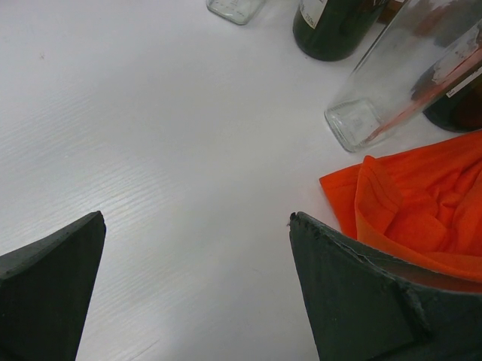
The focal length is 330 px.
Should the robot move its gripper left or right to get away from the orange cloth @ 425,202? left
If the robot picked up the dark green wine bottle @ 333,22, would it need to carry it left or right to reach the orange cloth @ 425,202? right
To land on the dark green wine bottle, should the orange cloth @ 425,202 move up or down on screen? up
